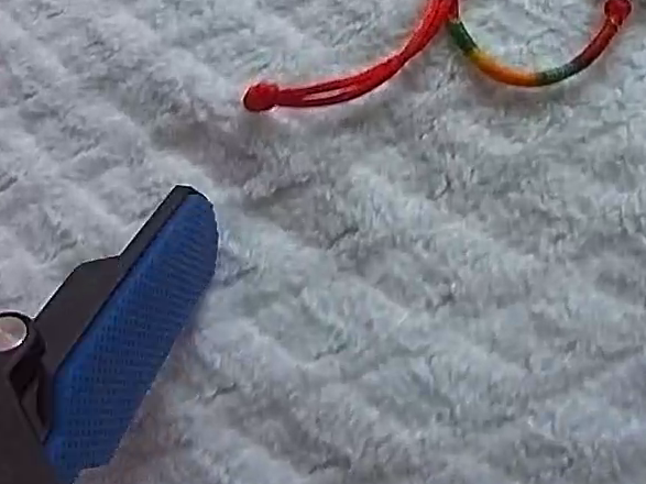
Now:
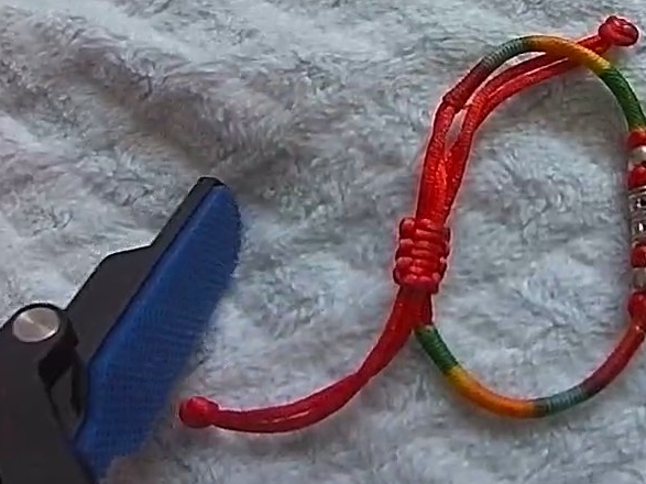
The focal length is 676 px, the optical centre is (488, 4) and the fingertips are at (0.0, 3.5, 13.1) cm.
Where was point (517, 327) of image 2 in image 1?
[521, 29]
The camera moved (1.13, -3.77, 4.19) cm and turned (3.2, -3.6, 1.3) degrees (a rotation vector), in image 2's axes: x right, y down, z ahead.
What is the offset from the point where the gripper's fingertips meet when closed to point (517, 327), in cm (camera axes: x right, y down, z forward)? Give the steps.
In image 1: (521, 29)
Lens distortion: too large to triangulate
Depth by eye ≈ 9.4 cm
Right of the camera ≈ 0.4 cm
Down from the camera ≈ 4.9 cm
Offset = (right, down, depth) − fingertips = (0.4, 4.9, 9.4) − (0.0, 3.5, 13.1) = (0.4, 1.4, -3.7) cm
Would the fingertips close on that exact spot? maybe
